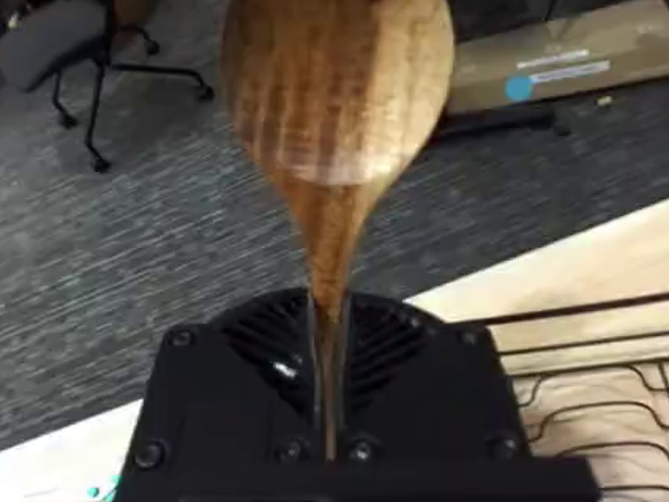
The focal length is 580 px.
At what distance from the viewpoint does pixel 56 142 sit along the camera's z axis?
2.608m

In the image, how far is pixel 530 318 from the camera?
51.5 centimetres

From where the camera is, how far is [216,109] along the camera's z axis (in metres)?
2.348

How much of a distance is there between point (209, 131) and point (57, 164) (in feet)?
2.482

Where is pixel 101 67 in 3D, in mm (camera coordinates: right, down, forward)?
(-892, -705, 2185)

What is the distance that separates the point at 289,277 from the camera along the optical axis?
5.755 ft

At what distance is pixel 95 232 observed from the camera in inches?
85.23

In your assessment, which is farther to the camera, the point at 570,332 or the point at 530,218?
the point at 530,218

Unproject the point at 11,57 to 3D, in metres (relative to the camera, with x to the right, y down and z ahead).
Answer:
(-1.264, -0.759, 2.224)

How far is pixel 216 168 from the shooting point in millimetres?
2146

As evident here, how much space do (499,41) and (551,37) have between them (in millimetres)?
155

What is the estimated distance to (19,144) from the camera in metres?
2.702

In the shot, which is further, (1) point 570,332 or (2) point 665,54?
(2) point 665,54

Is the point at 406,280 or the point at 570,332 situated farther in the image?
the point at 406,280

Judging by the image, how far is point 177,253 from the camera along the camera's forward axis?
196.5 cm

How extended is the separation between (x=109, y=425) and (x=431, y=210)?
1.277 metres

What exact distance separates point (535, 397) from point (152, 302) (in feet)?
5.210
